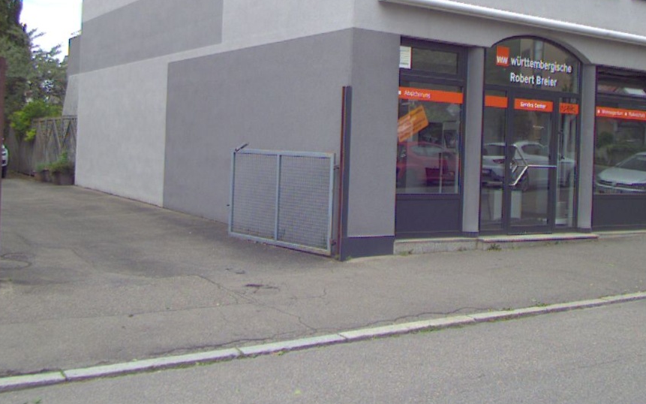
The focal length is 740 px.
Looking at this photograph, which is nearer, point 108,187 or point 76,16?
point 108,187

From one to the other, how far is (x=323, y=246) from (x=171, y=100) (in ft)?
18.9

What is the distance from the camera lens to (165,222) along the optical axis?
468 inches

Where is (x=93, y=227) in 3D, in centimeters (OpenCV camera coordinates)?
(-350, 38, 1102)

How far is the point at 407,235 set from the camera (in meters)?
10.5

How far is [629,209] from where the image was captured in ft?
45.2

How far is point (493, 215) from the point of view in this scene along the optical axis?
1402 cm

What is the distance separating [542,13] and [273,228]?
5188 mm

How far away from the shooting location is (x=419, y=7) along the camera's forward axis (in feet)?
33.8

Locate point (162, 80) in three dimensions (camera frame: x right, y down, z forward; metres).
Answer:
(-3.25, -2.35, 14.56)

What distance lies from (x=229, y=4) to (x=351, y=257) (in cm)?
515

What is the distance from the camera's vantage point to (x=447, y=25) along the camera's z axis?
35.0ft

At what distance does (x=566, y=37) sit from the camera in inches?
484

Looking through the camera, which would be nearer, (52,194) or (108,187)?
(52,194)

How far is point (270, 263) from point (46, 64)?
18852 mm

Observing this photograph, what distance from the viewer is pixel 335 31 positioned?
987cm

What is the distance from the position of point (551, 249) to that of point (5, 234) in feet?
25.1

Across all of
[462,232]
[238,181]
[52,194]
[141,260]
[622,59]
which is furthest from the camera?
[52,194]

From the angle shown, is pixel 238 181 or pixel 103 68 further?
pixel 103 68

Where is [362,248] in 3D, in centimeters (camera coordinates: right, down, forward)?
(50, 58, 997)

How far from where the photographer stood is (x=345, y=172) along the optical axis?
977 cm

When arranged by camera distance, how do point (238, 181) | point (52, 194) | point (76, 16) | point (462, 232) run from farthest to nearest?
1. point (76, 16)
2. point (52, 194)
3. point (238, 181)
4. point (462, 232)

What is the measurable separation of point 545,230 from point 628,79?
4.02 meters
